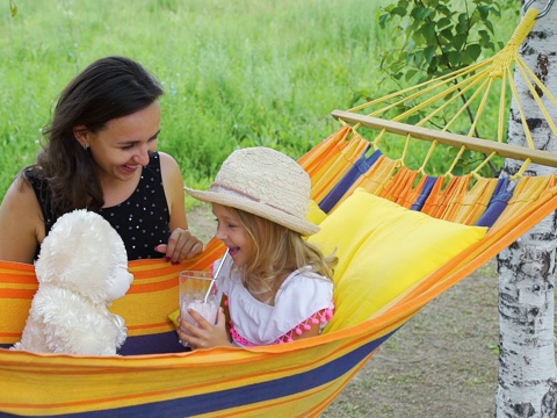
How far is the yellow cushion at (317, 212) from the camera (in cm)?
252.0
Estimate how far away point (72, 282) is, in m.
2.090
